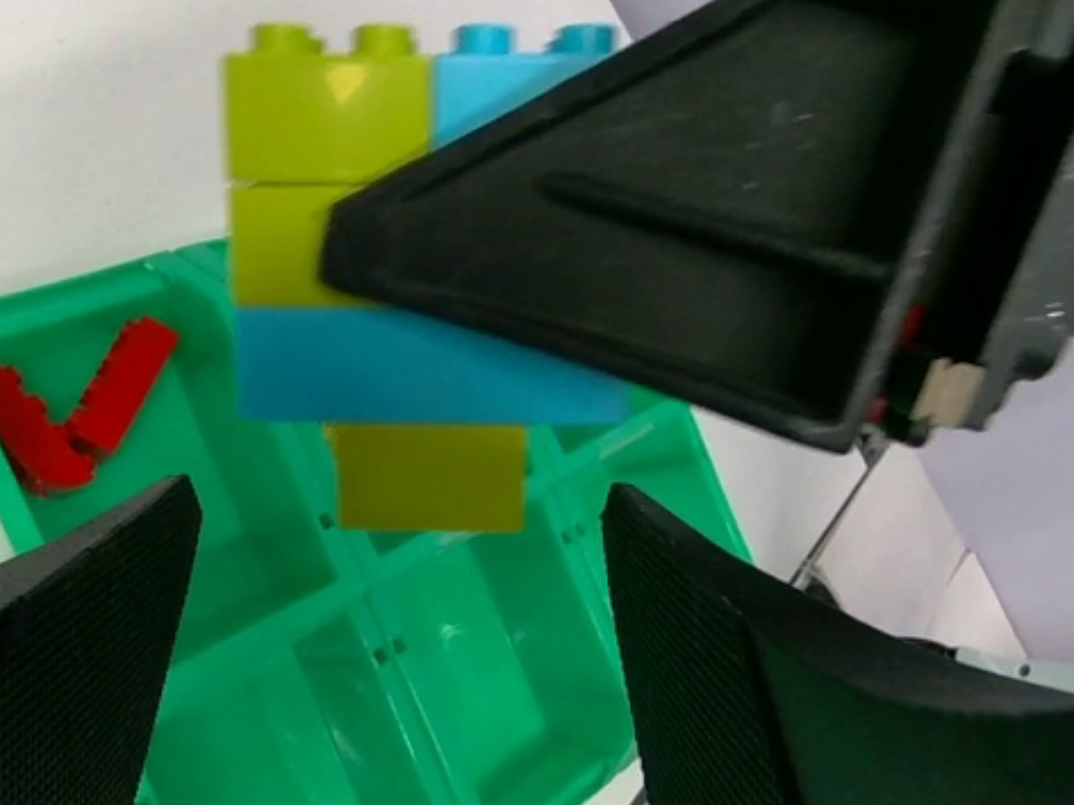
Operator: To drop the yellow-green lego near (315,117) out of the shot soonest, which way should the camera pan, right or left?
Robot: right
Operator: In a selfie-style mirrored version of this photo, is the yellow-green lego near (315,117) on the left side?
Robot: no
Operator: One statement says the red lego near (119,389) is right of the image centre; another says it is left. Which should be accepted, the first or the second?
Robot: the second
Operator: In a Cartesian frame with y pointing up over the image, would subtracting the y of the red lego near (119,389) from the y of the yellow-green lego near (315,117) give a negative or positive number?
Robot: positive
